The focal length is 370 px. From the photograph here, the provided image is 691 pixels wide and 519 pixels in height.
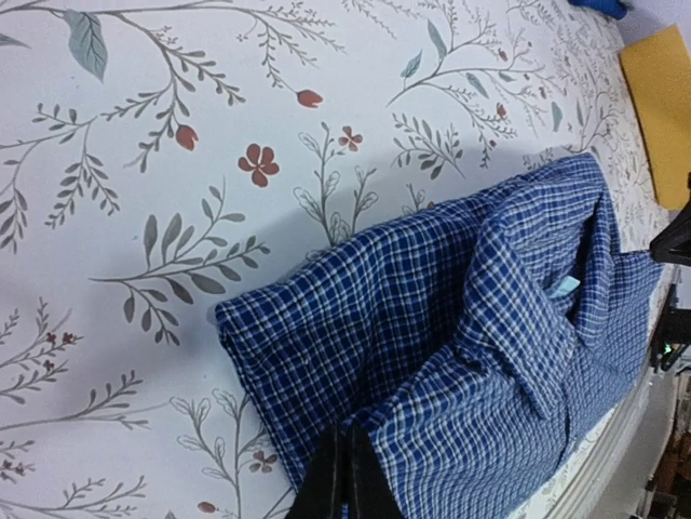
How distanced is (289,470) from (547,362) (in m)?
0.14

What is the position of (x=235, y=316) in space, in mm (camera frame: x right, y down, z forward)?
(-38, 22, 127)

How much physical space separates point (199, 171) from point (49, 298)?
0.07 meters

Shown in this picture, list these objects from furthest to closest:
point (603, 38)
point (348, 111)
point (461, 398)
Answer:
point (603, 38) > point (348, 111) > point (461, 398)

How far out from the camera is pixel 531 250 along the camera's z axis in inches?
6.82

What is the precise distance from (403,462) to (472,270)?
0.274 feet

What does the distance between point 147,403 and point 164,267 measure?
0.05m

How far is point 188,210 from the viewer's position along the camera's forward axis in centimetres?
12.8

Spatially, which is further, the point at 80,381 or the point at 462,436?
the point at 462,436

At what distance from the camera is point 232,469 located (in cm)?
13.1

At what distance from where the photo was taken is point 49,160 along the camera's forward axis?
10.1cm

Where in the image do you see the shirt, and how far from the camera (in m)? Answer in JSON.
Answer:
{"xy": [486, 325], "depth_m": 0.141}

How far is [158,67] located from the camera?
120mm

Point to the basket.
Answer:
[659,108]

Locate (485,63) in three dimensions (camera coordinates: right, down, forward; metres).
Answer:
(0.099, -0.132, 0.218)

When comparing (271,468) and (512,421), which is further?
(512,421)

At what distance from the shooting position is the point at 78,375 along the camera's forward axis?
10.5cm

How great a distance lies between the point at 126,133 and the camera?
116 millimetres

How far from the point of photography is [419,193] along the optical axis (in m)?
0.18
